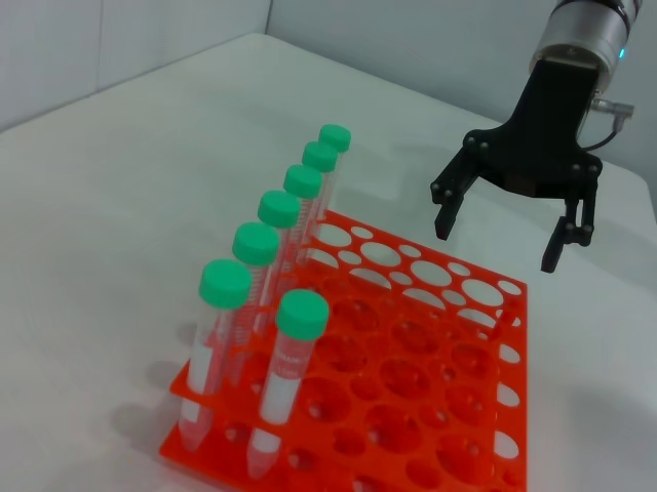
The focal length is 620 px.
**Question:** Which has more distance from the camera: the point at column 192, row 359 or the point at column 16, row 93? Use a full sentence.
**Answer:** Of the two, the point at column 16, row 93 and the point at column 192, row 359, the farther is the point at column 16, row 93.

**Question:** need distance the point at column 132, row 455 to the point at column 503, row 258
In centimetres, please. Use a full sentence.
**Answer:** Between the point at column 132, row 455 and the point at column 503, row 258, the distance is 37.6 centimeters.

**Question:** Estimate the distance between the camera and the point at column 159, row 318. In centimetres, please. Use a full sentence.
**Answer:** The distance between the lens and the point at column 159, row 318 is 39.6 centimeters.

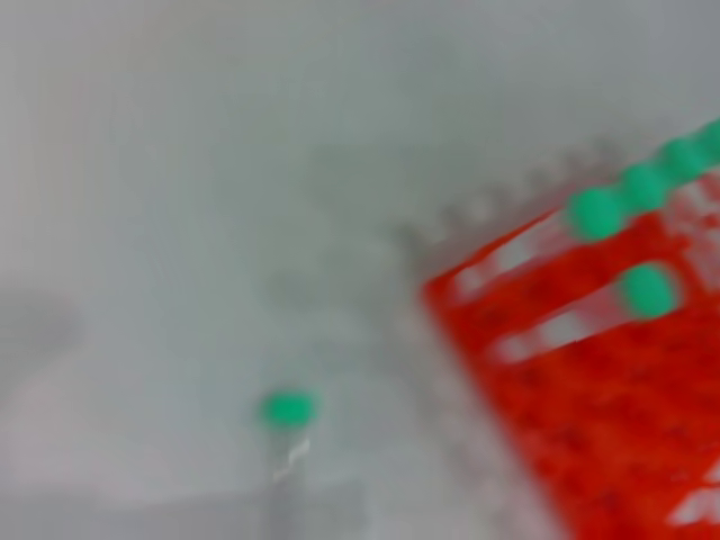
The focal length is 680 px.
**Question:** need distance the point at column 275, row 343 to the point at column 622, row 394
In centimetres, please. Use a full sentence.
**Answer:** Between the point at column 275, row 343 and the point at column 622, row 394, the distance is 17.3 centimeters.

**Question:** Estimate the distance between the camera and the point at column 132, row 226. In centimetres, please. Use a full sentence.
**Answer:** The distance between the lens and the point at column 132, row 226 is 30.1 centimeters.

